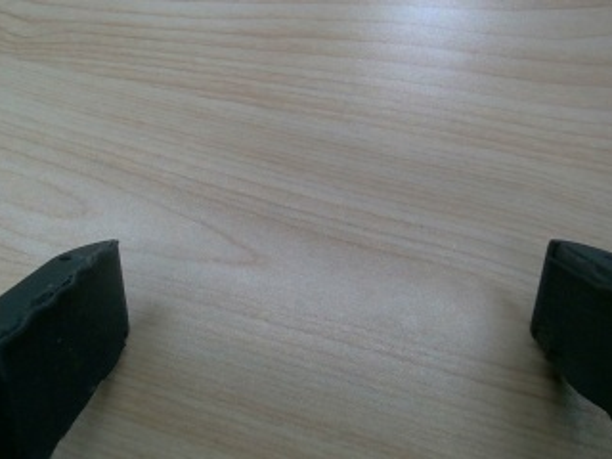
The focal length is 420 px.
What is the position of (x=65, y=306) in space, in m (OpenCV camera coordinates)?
(-0.040, 0.013, 0.067)

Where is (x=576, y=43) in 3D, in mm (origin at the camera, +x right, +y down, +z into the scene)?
(99, -68, 154)

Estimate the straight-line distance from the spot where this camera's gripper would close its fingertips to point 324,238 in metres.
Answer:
0.006

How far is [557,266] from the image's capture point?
8.0 centimetres

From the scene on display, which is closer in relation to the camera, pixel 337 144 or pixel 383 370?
pixel 383 370

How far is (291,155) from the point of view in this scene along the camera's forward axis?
130 mm

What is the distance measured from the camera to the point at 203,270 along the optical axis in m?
0.113

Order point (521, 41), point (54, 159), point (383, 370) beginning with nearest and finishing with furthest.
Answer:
point (383, 370) < point (54, 159) < point (521, 41)

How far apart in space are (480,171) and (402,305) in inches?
1.98

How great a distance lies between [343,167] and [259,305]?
0.049 m

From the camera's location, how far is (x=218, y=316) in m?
0.107

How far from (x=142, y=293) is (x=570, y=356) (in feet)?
0.323

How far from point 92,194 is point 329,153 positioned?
0.073 m

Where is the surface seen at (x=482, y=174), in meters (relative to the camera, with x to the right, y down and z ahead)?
(0.053, -0.016, 0.127)

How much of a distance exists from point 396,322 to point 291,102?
80mm

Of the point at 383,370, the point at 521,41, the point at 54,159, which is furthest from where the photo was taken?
the point at 521,41

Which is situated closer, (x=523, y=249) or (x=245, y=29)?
(x=523, y=249)

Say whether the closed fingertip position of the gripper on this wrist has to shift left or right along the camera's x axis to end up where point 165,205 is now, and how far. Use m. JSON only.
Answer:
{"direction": "left", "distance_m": 0.047}

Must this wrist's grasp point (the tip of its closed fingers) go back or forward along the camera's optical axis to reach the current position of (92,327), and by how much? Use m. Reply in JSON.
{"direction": "back", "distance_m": 0.038}

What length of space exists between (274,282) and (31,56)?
128 millimetres

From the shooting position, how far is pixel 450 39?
6.08 inches

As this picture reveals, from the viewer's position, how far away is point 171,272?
11.2 centimetres

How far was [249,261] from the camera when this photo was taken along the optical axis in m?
0.114

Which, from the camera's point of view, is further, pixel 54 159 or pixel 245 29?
pixel 245 29

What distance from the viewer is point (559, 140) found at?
0.133m

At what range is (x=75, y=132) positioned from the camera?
13.4 cm

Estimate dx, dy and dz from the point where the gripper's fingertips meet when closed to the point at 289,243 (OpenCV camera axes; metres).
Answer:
(-0.010, -0.002, 0.004)
